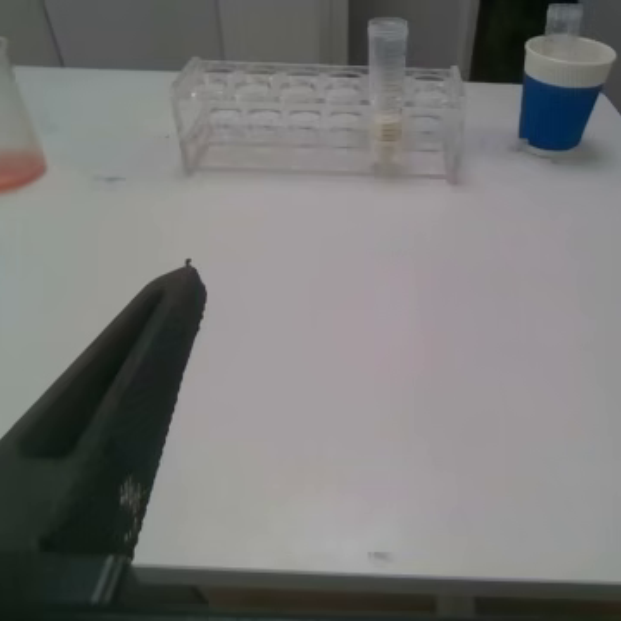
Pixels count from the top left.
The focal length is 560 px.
If a robot asked for the item further left, in the camera's view, chose wrongly, which did it take, the paper cup or the test tube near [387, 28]? Answer: the paper cup
Starting at the paper cup in the picture, which horizontal direction leads away from the test tube, left or right? Answer: right
